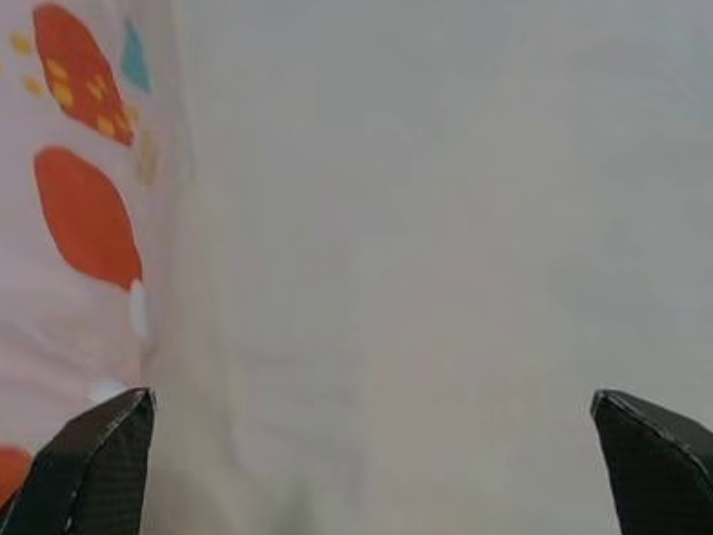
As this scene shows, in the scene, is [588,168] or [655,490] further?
[588,168]

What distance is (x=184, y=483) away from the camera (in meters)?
0.32

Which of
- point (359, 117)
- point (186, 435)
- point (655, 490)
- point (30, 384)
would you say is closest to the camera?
point (655, 490)

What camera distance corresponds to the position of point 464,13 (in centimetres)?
49.6

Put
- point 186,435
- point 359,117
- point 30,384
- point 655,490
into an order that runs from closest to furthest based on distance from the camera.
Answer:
point 655,490
point 30,384
point 186,435
point 359,117

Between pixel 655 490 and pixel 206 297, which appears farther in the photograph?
pixel 206 297

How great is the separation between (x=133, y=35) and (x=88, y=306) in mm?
214

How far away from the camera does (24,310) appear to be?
10.30 inches

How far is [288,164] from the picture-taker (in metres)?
0.44

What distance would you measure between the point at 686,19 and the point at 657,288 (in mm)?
200

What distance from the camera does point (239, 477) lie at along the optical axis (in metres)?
0.33

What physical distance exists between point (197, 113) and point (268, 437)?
0.738 feet

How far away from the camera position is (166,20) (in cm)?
50.9

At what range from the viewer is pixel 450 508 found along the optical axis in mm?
320

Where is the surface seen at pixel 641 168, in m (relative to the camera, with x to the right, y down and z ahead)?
(0.156, -0.054, 0.418)

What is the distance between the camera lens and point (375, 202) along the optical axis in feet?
1.37

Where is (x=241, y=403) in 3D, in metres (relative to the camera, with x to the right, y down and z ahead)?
(-0.057, 0.066, 0.354)

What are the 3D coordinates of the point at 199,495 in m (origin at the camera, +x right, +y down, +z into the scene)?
(-0.070, 0.102, 0.319)

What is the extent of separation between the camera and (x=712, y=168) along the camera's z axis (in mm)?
414

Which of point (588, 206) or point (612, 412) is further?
point (588, 206)

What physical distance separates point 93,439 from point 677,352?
324mm

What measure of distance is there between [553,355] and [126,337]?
0.655 ft

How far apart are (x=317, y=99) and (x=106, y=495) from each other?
0.40 metres
